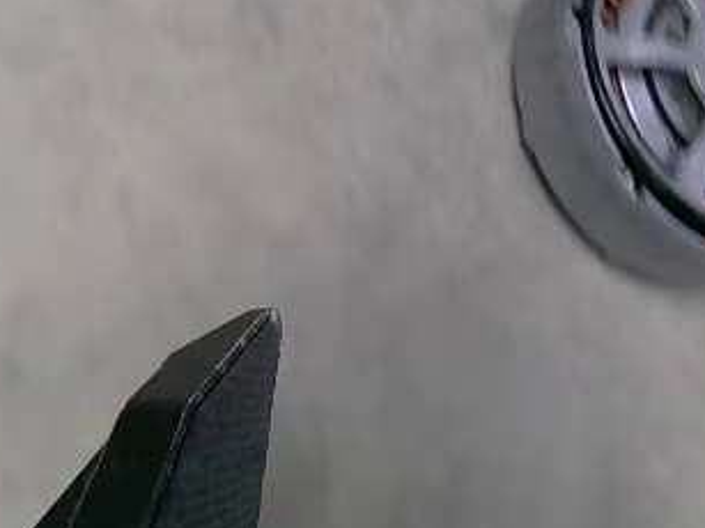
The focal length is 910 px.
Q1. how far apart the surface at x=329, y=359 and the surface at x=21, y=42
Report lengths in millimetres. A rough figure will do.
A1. My estimate is 74 mm.

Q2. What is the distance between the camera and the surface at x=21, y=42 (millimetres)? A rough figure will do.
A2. I'd say 155 mm.

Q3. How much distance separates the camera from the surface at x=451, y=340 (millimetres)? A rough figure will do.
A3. It's roughly 174 mm from the lens.

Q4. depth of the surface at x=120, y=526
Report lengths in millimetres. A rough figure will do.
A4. Estimated at 72 mm.

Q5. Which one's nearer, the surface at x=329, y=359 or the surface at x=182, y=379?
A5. The surface at x=182, y=379 sits closer.

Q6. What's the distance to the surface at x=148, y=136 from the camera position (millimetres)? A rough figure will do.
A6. Roughly 160 mm.

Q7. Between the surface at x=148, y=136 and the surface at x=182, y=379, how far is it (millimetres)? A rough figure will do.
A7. About 82 mm.

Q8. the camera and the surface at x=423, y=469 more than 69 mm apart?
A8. yep

